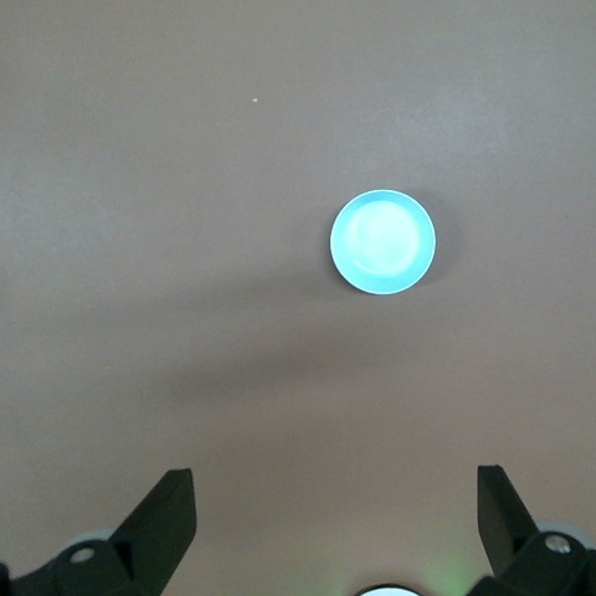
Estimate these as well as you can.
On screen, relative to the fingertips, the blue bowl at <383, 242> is higher.
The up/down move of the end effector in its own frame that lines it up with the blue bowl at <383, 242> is 8 cm up.
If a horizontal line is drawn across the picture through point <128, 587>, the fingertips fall above it.
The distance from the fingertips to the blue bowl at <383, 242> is 44 cm.
